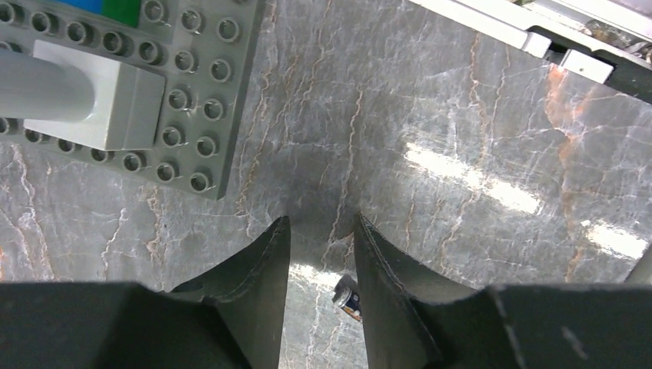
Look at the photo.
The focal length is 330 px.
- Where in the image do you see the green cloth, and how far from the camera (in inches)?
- Not in view.
- how far left-right is the grey studded plate at (x=195, y=123) relative to the hand
Report lengths in inches. Roughly is fine.
- Left 2 inches.
